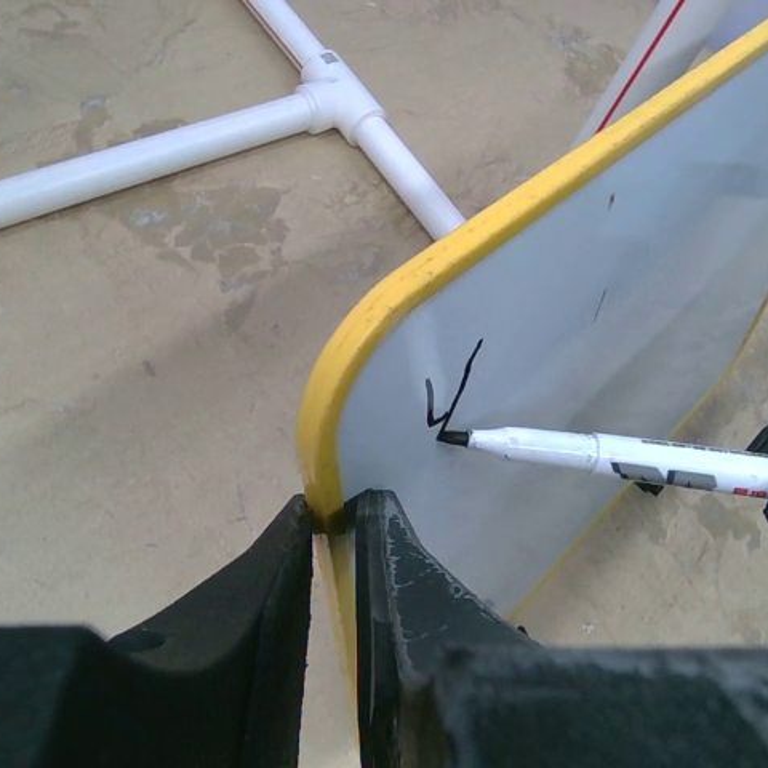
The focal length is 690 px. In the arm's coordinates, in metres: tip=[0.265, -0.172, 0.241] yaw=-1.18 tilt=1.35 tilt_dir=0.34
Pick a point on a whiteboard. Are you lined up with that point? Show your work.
Whiteboard: at (605, 276)
Going straight down, the gripper lands at: (346, 502)
Gap right in the picture: about 0.065 m
Gap up in the picture: about 0.062 m
Picture right, in the arm's axes = (cos(yaw), sin(yaw)) = (cos(-1.18), sin(-1.18)) = (0.381, -0.925)
Picture up, in the arm's axes = (-sin(yaw), cos(yaw)) = (0.925, 0.381)
Move = gap right * picture right + gap up * picture up = 0.065 * (0.381, -0.925) + 0.062 * (0.925, 0.381) = (0.082, -0.037) m
Goal = tip + move = (0.265, -0.172) + (0.082, -0.037) = (0.347, -0.209) m
Distance to move = sqrt(0.082^2 + (-0.037)^2) = 0.090 m
Lined up (within 0.02 m)? 0.090 >= 0.02, so no
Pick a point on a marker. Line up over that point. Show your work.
Marker: at (658, 463)
Going straight down, the gripper lands at: (346, 502)
Gap right in the picture: about 0.069 m
Gap up in the picture: about 0.010 m
Picture right, in the arm's axes = (cos(yaw), sin(yaw)) = (cos(-1.18), sin(-1.18)) = (0.381, -0.925)
Picture up, in the arm's axes = (-sin(yaw), cos(yaw)) = (0.925, 0.381)
Move = gap right * picture right + gap up * picture up = 0.069 * (0.381, -0.925) + 0.010 * (0.925, 0.381) = (0.036, -0.060) m
Goal = tip + move = (0.265, -0.172) + (0.036, -0.060) = (0.301, -0.232) m
Distance to move = sqrt(0.036^2 + (-0.060)^2) = 0.070 m
Lined up before the move (within 0.02 m)? 0.070 >= 0.02, so no
